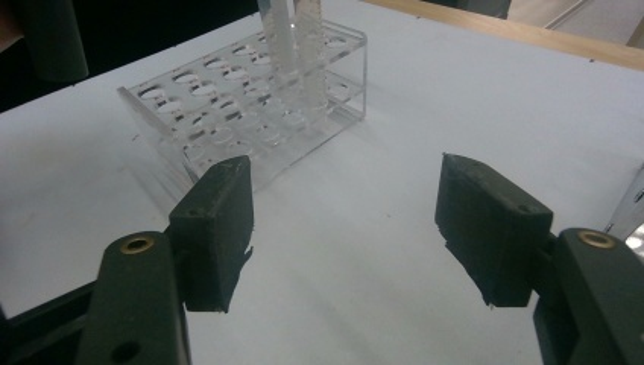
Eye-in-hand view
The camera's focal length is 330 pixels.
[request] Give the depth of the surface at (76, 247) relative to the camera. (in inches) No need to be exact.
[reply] 9
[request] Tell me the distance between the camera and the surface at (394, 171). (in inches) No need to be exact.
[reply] 9
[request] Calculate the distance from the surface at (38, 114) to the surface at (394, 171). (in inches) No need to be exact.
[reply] 14
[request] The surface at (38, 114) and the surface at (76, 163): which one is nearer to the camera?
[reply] surface at (76, 163)
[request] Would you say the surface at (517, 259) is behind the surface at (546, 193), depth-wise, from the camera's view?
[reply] no
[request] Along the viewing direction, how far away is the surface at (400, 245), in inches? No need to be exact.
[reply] 8
